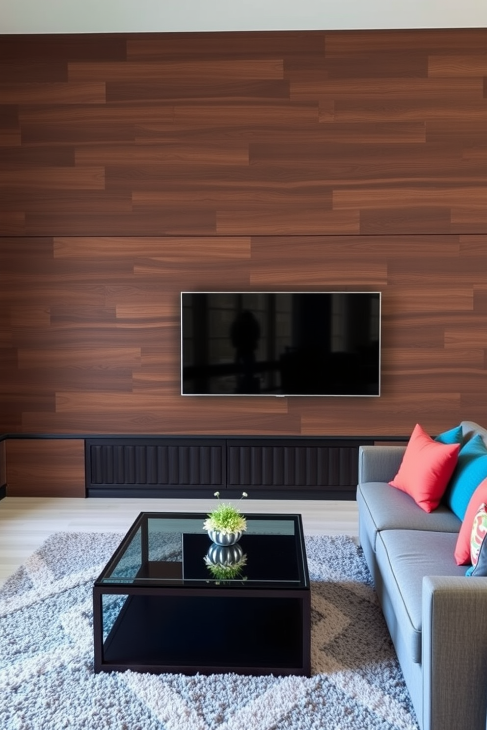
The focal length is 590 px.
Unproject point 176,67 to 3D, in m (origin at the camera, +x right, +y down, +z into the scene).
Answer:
(-0.51, -2.26, 4.50)

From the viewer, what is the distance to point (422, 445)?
3219mm

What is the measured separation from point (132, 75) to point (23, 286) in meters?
1.83

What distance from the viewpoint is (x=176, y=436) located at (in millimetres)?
4633

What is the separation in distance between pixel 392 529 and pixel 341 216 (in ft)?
8.52

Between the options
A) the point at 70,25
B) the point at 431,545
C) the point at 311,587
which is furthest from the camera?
the point at 70,25

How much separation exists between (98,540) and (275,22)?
12.6ft

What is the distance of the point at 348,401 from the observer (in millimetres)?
4602

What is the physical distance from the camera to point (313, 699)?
215cm

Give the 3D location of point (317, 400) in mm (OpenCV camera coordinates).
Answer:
(577, 274, 4613)

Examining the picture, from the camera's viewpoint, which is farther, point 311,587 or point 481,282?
point 481,282

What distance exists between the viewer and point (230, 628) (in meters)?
2.51

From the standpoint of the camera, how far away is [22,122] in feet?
14.9

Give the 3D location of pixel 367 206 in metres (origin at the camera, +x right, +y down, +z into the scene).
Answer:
(0.95, -1.21, 4.50)

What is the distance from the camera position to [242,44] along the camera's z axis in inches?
176

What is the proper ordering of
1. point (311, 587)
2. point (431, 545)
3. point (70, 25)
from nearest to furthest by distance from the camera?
point (431, 545) → point (311, 587) → point (70, 25)

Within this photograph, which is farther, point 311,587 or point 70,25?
point 70,25

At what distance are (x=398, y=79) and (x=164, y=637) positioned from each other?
4115 mm

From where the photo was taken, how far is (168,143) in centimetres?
454

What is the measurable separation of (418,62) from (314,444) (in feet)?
9.82

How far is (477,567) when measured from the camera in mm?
1977

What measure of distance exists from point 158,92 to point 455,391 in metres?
3.23

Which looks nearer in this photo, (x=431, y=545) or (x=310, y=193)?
(x=431, y=545)
